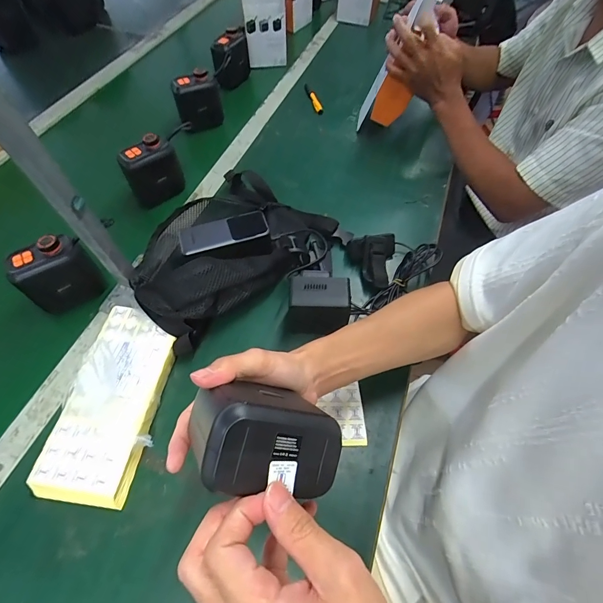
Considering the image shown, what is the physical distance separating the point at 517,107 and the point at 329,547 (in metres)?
0.847

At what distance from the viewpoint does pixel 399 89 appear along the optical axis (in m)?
0.600

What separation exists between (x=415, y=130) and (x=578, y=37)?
0.899ft

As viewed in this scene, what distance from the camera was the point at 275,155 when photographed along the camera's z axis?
25.91 inches

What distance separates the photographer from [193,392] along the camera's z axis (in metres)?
0.433

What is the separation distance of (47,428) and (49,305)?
0.171 m

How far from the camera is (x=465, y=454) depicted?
13.46 inches

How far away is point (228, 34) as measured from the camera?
2.514 feet

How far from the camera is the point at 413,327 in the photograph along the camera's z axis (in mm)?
363

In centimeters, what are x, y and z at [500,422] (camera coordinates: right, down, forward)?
(17.7, 10.7, 30.4)

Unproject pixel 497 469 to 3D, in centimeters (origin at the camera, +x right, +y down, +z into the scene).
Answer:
(17.9, 15.3, 31.2)

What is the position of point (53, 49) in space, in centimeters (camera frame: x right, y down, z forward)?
(-68.8, -69.9, 95.1)

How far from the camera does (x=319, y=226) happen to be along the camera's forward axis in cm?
54.8

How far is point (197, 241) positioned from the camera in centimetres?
49.7

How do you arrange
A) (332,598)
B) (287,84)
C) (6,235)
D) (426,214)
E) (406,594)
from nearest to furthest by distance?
(332,598) → (406,594) → (426,214) → (6,235) → (287,84)

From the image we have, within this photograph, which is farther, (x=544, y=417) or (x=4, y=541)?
(x=4, y=541)

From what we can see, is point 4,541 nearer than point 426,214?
Yes

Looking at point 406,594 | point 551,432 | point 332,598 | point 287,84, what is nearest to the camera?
point 332,598

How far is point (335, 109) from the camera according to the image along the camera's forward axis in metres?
0.776

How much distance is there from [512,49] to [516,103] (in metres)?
0.114

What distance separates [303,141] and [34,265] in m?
0.506

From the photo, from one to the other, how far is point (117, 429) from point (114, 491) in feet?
0.197
